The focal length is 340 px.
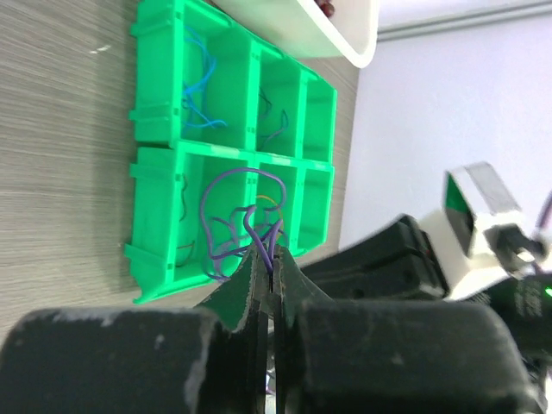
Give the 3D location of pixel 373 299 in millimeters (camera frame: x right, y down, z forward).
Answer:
(58, 55, 204)

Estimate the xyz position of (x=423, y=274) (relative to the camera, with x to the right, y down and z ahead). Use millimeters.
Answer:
(86, 38, 196)

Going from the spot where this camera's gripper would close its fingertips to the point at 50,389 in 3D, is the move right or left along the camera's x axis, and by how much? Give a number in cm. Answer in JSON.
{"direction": "left", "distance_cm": 1.6}

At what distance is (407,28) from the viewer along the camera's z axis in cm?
86.2

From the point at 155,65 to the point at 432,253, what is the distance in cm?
30.4

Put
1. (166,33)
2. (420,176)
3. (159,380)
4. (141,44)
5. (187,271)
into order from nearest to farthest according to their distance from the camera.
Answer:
(159,380) → (166,33) → (141,44) → (187,271) → (420,176)

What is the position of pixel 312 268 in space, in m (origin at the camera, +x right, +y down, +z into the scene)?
(0.024, 0.041, 0.231)

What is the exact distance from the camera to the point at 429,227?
8.89 inches

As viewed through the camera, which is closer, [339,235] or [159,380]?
[159,380]

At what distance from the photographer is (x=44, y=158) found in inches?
11.92

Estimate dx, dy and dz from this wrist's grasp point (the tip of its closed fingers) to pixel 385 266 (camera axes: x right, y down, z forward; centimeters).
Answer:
(7.1, 1.8, 6.0)

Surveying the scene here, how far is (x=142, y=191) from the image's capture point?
36.4 cm

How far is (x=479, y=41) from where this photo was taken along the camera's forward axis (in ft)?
2.589

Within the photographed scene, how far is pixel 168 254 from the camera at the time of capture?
334 millimetres

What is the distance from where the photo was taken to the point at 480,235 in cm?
18.1

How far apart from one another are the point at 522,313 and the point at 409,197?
0.666 metres

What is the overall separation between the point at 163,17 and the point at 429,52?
75.5cm

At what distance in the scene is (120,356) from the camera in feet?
0.101

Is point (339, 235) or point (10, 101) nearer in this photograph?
point (10, 101)

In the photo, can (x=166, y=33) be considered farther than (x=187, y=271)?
No

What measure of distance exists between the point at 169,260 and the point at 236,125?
183 mm

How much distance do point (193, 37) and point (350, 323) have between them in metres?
0.460

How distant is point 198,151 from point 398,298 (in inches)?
9.31

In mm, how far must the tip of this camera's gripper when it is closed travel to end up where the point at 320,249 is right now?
679

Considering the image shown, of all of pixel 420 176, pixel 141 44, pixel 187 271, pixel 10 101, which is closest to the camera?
pixel 10 101

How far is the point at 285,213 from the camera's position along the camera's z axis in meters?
0.526

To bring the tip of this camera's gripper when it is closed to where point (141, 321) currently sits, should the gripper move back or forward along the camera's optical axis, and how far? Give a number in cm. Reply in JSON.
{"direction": "back", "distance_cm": 11.6}
